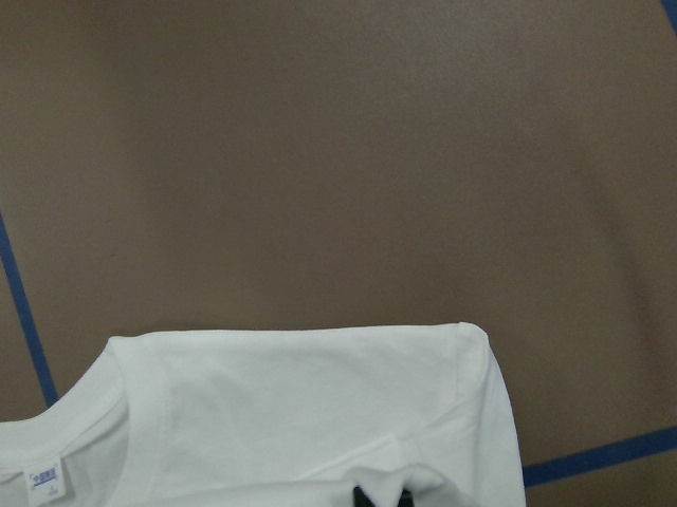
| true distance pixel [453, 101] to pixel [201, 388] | 20.4 cm |
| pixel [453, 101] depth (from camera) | 24.7 cm |
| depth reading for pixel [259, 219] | 27.0 cm |
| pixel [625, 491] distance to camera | 22.6 cm |
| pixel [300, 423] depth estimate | 25.9 cm |
